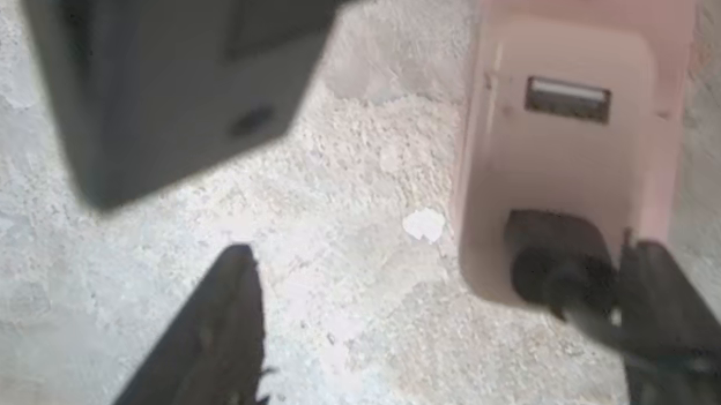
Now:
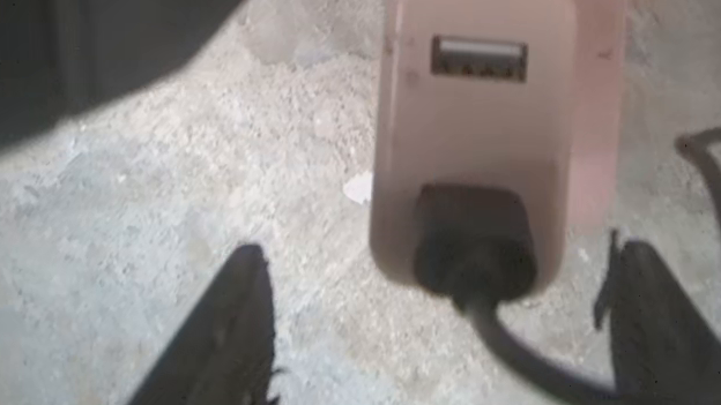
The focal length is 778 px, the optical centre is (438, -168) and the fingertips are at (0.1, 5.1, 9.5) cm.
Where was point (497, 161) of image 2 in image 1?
[580, 194]
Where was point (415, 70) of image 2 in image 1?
[510, 105]
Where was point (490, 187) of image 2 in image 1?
[574, 216]
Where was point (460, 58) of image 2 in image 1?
[549, 97]
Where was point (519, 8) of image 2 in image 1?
[605, 57]
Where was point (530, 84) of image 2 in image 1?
[611, 127]
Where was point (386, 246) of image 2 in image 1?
[478, 263]
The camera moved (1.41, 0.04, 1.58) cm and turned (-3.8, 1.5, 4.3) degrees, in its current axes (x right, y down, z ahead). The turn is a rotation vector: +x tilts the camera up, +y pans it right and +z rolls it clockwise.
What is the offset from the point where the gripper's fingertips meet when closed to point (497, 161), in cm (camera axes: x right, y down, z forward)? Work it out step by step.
Same point in image 1: (580, 194)
Lens distortion: small
Without the rotation = (580, 194) rotated by (3.8, -1.5, -4.3) degrees = (579, 121)
Shift in x = 579 - 497 = 82 px
Pixels from centre = 579 - 438 = 141 px
Depth = (focal length · move right - pixels from centre · move ahead) / shift = (778 · 1.41 - 141 · 1.58) / 82 = (1096.98 - 222.78) / 82 = 874.2 / 82 = 10.7 cm
Right of the camera ≈ 0.8 cm
Down from the camera ≈ 4.2 cm
Offset = (right, down, depth) - fingertips = (0.8, 4.2, 10.7) - (0.1, 5.1, 9.5) = (0.7, -0.9, 1.2) cm
If I closed now, would that point be between the fingertips? maybe
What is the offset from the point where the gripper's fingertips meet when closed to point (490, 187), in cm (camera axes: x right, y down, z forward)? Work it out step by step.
Same point in image 1: (574, 216)
Lens distortion: small
Without the rotation = (574, 216) rotated by (3.8, -1.5, -4.3) degrees = (575, 142)
Shift in x = 575 - 490 = 85 px
Pixels from centre = 575 - 438 = 137 px
Depth = (focal length · move right - pixels from centre · move ahead) / shift = (778 · 1.41 - 137 · 1.58) / 85 = (1096.98 - 216.46) / 85 = 880.52 / 85 = 10.4 cm
Right of the camera ≈ 0.7 cm
Down from the camera ≈ 4.4 cm
Offset = (right, down, depth) - fingertips = (0.7, 4.4, 10.4) - (0.1, 5.1, 9.5) = (0.6, -0.7, 0.9) cm
If I closed now, would that point be between the fingertips? maybe
